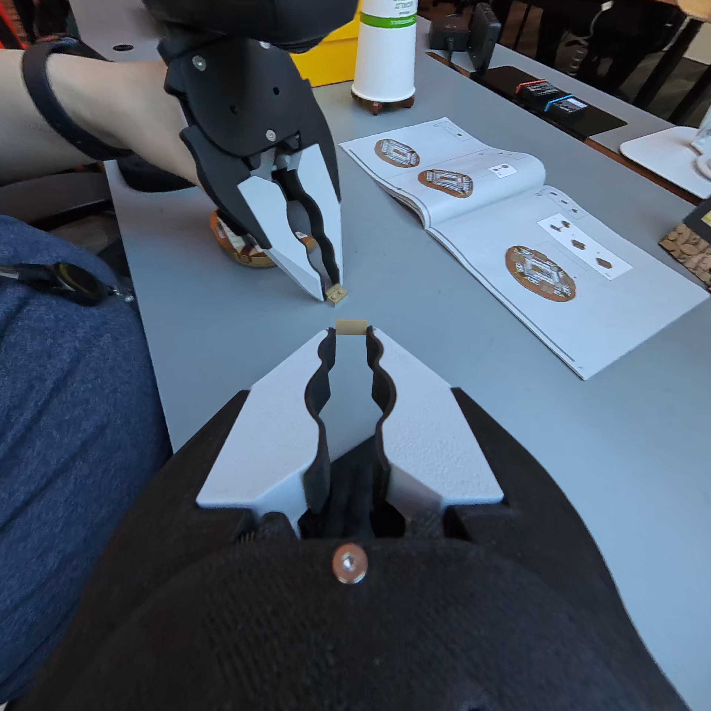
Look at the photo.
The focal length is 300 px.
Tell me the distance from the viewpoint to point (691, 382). Approx. 225 mm
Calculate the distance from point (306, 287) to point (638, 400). Approx. 259 mm
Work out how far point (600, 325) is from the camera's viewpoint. Approx. 249 mm
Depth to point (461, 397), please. Approx. 91 mm
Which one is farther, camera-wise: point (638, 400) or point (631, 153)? Point (631, 153)
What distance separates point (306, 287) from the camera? Approx. 234 mm
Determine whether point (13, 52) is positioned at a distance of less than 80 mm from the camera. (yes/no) No
